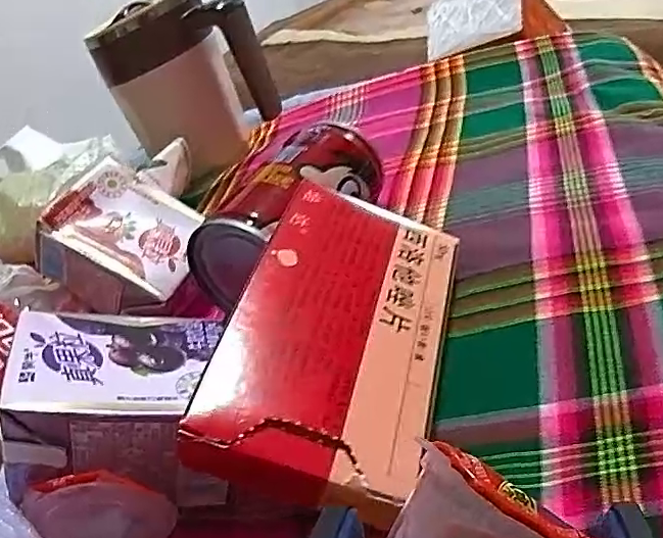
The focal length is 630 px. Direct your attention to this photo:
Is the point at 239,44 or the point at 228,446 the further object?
the point at 239,44

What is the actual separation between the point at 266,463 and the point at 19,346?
0.083 m

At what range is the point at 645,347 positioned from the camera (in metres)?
0.161

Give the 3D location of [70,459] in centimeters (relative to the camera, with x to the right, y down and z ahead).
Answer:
(-7.1, 4.6, 15.2)

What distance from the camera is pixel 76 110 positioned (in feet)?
4.613

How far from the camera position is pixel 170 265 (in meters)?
0.256

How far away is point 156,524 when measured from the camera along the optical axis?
6.22 inches

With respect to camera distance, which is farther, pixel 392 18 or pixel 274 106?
pixel 392 18

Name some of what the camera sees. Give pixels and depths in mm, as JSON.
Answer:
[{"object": "plaid tablecloth", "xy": [643, 301], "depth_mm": 175}]

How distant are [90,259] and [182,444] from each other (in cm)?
13.0

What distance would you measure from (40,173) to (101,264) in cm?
25.7

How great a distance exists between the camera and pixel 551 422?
15.5 cm

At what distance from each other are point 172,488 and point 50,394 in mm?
41

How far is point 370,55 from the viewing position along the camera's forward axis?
2.453 feet

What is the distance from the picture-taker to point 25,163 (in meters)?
0.469

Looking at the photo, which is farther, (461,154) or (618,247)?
(461,154)

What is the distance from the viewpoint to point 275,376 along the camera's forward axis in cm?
15.4

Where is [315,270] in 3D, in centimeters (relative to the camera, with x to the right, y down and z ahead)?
(-0.5, 0.0, 18.5)
